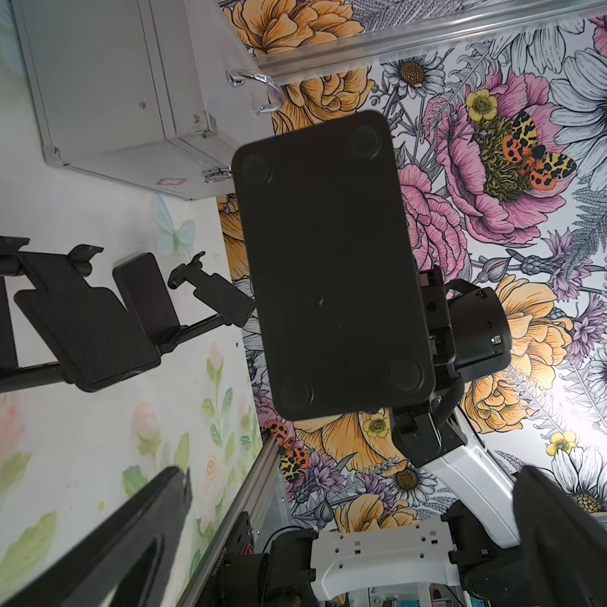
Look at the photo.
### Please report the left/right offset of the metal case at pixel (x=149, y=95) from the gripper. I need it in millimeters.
Roughly 184 millimeters left for the metal case at pixel (x=149, y=95).

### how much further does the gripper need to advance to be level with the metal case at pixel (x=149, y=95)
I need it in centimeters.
28.7 centimeters.

